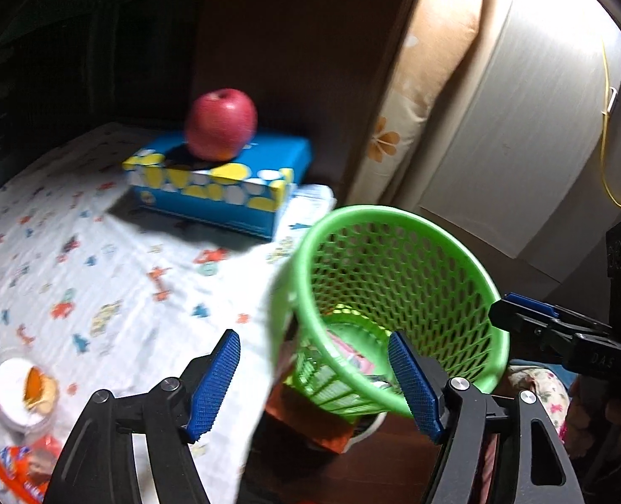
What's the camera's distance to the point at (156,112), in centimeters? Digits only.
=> 52.2
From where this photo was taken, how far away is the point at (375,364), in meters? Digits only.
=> 0.435
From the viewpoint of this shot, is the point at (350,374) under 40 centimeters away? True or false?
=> True.
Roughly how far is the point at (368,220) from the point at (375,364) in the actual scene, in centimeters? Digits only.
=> 27.1
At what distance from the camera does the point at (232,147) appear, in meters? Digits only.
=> 0.260
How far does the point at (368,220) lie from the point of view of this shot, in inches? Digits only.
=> 13.1
